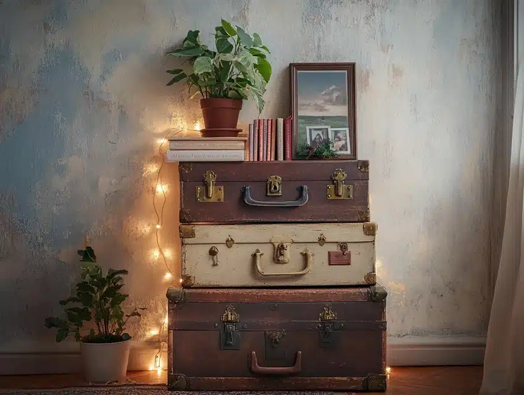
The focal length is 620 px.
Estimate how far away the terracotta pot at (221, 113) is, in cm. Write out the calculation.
Edge pixels: (200, 106), (242, 106)
Physical size: about 19.1 cm
Size in the image = 242 - 200 = 42 px
Distance = focal length * physical size / size in the image = 620 * 19.1 / 42 = 282.0 cm
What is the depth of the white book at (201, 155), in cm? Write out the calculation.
Edge pixels: (166, 156), (244, 156)
Physical size: about 34.2 cm
Size in the image = 244 - 166 = 78 px
Distance = focal length * physical size / size in the image = 620 * 34.2 / 78 = 271.8 cm
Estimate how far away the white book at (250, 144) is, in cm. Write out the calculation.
Edge pixels: (251, 123), (250, 161)
Physical size: about 17.8 cm
Size in the image = sqrt((251 - 250)^2 + (161 - 123)^2) = 38 px
Distance = focal length * physical size / size in the image = 620 * 17.8 / 38 = 290.4 cm
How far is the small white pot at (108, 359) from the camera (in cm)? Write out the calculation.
Edge pixels: (81, 358), (128, 358)
Physical size: about 21.4 cm
Size in the image = 128 - 81 = 47 px
Distance = focal length * physical size / size in the image = 620 * 21.4 / 47 = 282.3 cm
